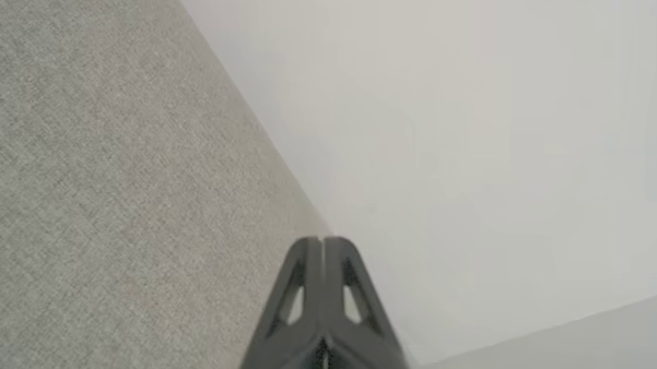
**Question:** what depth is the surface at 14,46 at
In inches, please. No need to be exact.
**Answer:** 9 in.

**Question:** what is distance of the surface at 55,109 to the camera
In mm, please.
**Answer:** 233 mm.

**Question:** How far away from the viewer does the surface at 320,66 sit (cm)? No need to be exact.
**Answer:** 61 cm.

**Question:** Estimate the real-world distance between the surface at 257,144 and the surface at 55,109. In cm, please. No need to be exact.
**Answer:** 20 cm.

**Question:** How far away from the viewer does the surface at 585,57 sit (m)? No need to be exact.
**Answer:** 0.57 m.

